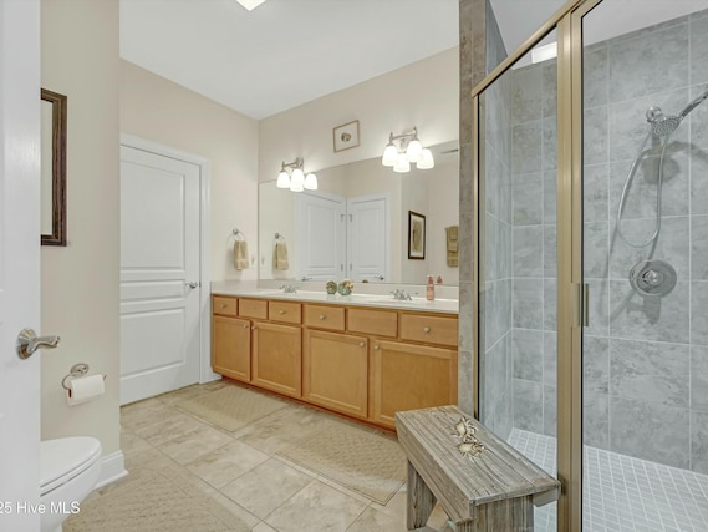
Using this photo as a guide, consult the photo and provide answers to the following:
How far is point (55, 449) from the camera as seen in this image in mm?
1294

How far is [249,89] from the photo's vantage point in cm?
306

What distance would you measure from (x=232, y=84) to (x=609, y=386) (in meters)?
3.38

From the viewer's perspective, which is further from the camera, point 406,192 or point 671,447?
point 406,192

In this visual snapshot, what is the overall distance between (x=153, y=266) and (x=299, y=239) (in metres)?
1.22

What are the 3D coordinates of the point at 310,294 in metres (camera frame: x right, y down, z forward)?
(-0.37, 0.25, 2.98)

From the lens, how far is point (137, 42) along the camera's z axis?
2.46 m

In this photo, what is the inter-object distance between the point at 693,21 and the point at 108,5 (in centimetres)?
270

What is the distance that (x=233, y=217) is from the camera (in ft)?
11.2

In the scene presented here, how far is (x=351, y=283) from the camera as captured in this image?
2801 millimetres

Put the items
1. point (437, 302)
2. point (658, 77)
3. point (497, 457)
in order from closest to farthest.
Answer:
1. point (497, 457)
2. point (658, 77)
3. point (437, 302)

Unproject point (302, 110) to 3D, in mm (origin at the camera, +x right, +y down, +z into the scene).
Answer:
(-488, -1500, 3338)

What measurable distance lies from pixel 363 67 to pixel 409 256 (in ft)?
5.05

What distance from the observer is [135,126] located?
8.98 ft

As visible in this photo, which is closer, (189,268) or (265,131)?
(189,268)

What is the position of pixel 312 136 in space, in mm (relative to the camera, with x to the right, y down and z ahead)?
(-386, -1227, 3280)

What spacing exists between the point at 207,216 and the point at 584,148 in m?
2.94

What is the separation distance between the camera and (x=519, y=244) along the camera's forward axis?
1708mm

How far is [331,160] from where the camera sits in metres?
3.15

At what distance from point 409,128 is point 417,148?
251 mm

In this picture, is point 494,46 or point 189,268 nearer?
point 494,46

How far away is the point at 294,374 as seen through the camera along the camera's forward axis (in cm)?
260

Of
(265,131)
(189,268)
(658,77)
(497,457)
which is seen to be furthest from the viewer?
(265,131)
